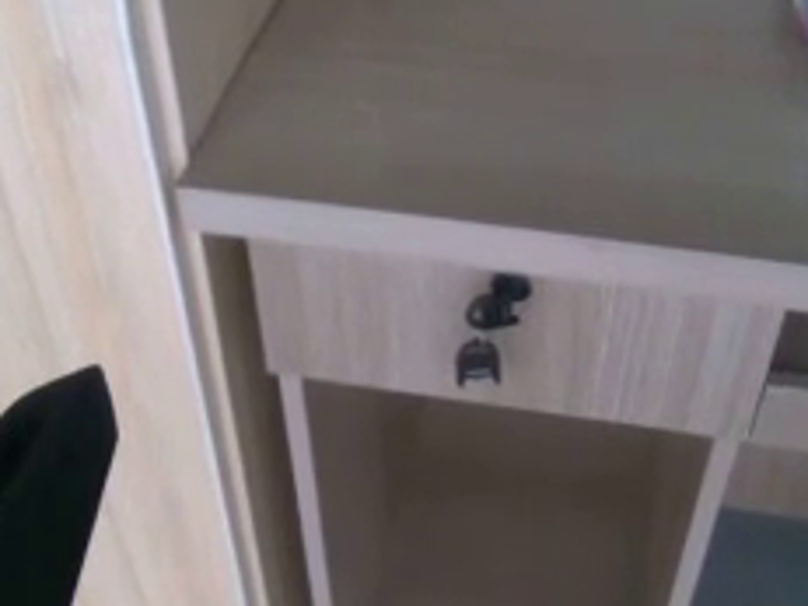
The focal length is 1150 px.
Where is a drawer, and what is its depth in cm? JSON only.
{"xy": [624, 355], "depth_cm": 59.0}
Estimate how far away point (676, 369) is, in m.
0.59
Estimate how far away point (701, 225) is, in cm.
53.3
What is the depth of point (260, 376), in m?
0.70
